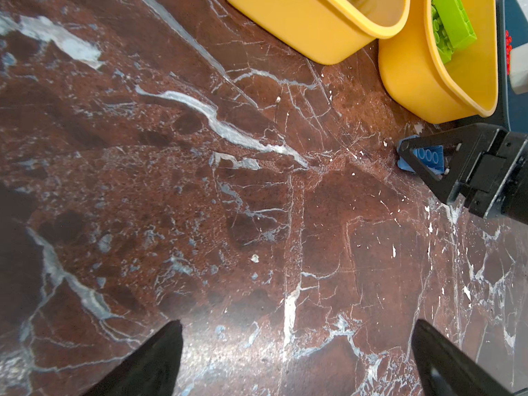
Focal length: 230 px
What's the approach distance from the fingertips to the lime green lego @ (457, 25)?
Around 278 mm forward.
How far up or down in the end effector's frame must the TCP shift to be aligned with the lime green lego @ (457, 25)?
Move the gripper 140 mm up.
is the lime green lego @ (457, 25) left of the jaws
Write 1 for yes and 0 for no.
0
